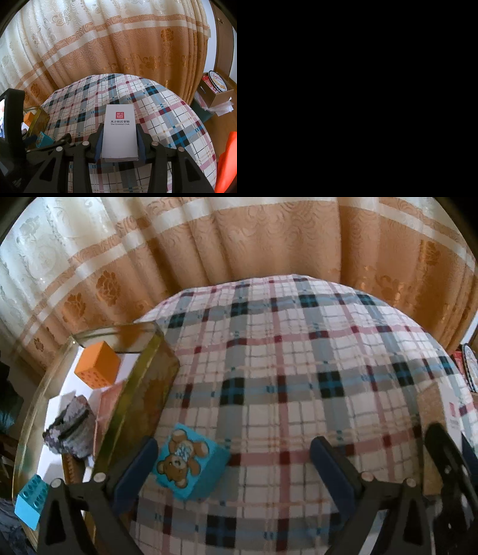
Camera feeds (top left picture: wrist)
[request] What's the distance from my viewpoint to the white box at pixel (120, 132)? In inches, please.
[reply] It's 4.1 inches away.
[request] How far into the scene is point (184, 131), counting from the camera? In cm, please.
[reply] Depth: 10.0 centimeters.
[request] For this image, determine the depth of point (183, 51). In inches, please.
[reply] About 12.5 inches from the camera.
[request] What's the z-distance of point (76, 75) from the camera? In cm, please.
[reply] Around 33.9 centimeters.
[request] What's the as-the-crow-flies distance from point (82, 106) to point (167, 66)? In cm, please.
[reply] Straight line: 50.9 centimeters.
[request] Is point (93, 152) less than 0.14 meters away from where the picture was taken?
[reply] yep
